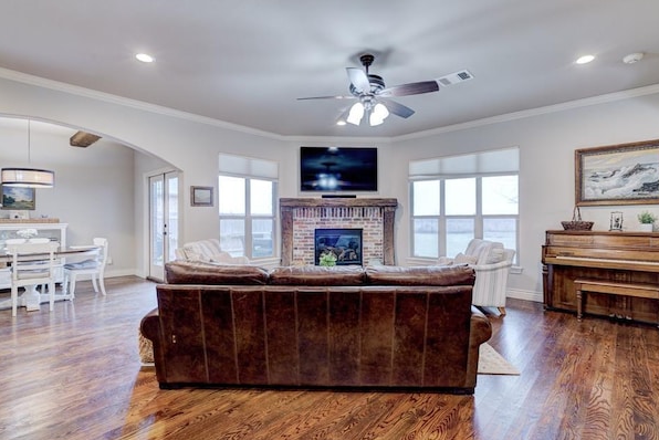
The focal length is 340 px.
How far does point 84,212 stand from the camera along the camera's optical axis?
6.57 metres

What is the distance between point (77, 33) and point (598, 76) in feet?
16.7

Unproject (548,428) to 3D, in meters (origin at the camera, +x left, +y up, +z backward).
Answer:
(-1.26, -1.19, -1.93)

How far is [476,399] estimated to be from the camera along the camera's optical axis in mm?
2247

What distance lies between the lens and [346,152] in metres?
6.28

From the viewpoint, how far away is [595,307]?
160 inches

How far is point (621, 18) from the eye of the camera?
257 cm

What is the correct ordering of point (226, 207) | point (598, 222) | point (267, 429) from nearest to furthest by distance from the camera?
point (267, 429) < point (598, 222) < point (226, 207)

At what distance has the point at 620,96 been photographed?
4.11 meters

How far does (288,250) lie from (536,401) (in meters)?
4.59

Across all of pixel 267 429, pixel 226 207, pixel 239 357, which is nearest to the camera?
pixel 267 429

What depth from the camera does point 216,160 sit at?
550 centimetres

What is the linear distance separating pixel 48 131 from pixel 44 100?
2779 mm

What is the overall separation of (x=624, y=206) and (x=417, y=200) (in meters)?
2.90

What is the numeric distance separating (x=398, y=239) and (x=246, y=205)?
2.87m

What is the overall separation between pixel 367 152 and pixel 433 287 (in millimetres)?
4475

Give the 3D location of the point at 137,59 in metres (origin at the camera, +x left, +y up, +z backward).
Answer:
(1.85, 1.56, -3.30)

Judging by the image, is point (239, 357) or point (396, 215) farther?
point (396, 215)

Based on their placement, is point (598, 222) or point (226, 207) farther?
point (226, 207)

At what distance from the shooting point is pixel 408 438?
1860mm

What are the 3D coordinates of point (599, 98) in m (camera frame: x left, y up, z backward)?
(-3.43, 1.54, -4.25)

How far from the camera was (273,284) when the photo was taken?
2.32 meters
